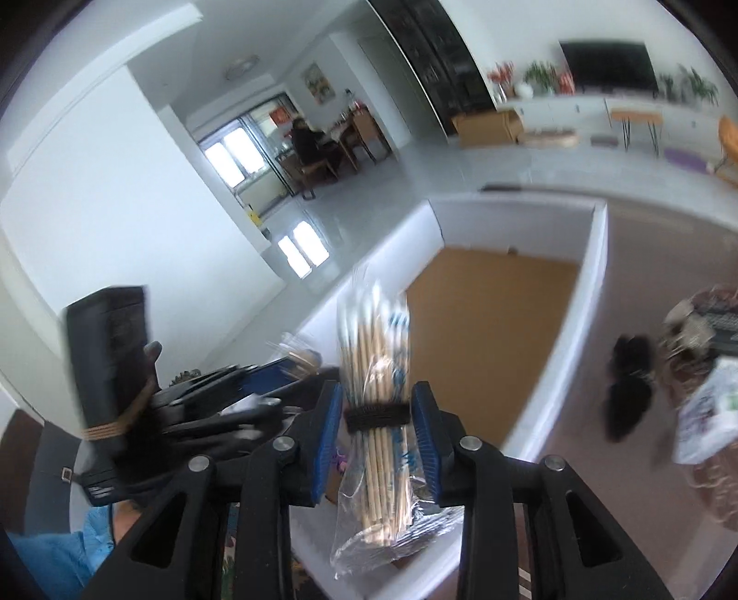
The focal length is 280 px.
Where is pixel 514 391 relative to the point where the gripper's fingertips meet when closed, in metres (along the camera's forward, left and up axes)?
(0.136, -0.146, -0.042)

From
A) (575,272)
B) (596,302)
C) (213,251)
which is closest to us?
(596,302)

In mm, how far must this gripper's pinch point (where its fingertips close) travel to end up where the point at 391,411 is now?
14

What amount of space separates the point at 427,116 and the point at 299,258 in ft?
9.127

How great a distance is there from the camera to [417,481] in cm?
12.0

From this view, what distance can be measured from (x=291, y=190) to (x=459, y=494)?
15.644 feet

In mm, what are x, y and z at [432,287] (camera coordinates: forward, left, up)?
(441, -93, 46)

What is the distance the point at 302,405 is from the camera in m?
0.133

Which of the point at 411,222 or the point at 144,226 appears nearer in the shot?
the point at 411,222

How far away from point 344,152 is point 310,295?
281.0 cm

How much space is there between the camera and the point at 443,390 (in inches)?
12.25

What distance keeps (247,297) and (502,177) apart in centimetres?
218.1

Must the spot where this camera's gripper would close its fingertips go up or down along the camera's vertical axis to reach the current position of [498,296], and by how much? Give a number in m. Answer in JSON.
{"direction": "up", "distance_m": 0.065}

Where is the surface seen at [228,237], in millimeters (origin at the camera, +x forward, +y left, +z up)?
(1814, 1054, 574)

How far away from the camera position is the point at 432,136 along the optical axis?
3478mm

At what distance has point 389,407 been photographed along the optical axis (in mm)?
119

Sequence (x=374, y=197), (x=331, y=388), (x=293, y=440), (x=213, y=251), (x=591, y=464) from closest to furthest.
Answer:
(x=293, y=440) < (x=331, y=388) < (x=591, y=464) < (x=213, y=251) < (x=374, y=197)

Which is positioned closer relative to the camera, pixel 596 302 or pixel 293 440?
pixel 293 440

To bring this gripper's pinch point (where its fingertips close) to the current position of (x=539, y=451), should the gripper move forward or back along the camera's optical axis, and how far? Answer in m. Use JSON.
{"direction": "forward", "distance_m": 0.083}

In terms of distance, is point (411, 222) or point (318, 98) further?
point (318, 98)

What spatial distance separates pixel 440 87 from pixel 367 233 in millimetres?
2181

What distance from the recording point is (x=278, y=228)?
11.221 feet

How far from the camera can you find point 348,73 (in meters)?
3.044

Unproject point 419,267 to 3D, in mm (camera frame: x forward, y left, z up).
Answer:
(477, -79, 84)

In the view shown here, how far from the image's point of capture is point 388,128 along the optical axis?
11.584ft

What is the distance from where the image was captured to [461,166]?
231.2 cm

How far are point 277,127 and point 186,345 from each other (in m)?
4.041
